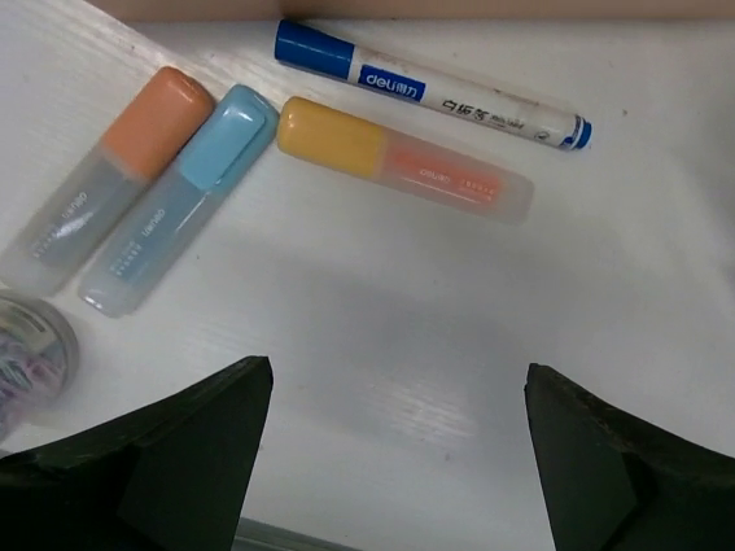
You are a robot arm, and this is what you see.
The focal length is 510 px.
Operator: If you kept only the pixel columns with index below width / 2, would the blue-capped highlighter at (182, 195) still be visible?
Robot: Yes
Operator: If a zoomed-in crop is centered on the yellow-capped highlighter at (402, 158) and I want it on the orange-capped highlighter at (110, 175) instead, which way do I slide the crop, left or right?
Robot: Left
Operator: Which of the yellow-capped highlighter at (402, 158) or the orange-capped highlighter at (110, 175) could be slid left, as the camera sees it, without getting any closer to the other?
Robot: The orange-capped highlighter
Operator: If this photo were flipped horizontally, which side would the blue-capped highlighter at (182, 195) be on, left or right?
Robot: Right
